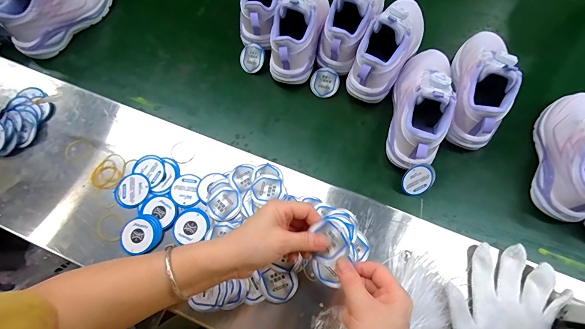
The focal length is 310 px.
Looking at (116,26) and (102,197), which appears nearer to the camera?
(102,197)

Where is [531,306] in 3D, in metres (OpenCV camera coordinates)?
(0.294, 0.174, 0.378)

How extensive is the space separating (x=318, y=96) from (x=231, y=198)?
0.23m

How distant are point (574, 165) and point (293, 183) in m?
0.38

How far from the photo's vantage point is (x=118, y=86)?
54.2cm

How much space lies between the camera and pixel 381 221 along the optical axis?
43.0 centimetres

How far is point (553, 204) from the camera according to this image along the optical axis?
0.43 metres

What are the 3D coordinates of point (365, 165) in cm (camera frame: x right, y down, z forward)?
(11.5, 0.1, 48.3)

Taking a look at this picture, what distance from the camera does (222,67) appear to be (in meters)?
0.56

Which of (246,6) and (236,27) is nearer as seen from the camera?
(246,6)

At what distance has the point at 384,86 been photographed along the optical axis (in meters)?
0.50

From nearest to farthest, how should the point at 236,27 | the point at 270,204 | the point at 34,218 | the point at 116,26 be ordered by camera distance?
the point at 270,204 < the point at 34,218 < the point at 236,27 < the point at 116,26

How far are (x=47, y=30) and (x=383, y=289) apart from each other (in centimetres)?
64.8

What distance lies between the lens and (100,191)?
0.44 meters

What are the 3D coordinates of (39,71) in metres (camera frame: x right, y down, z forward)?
(-0.438, -0.161, 0.532)

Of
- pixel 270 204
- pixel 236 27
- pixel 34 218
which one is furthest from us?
pixel 236 27

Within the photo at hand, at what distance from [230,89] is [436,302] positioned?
1.476 feet

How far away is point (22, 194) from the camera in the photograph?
1.438 feet

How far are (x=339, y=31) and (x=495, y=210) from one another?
1.182ft

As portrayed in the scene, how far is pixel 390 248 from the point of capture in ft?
1.36

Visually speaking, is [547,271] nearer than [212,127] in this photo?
Yes

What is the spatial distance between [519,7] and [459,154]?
34.3 centimetres

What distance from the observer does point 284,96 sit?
1.767 ft
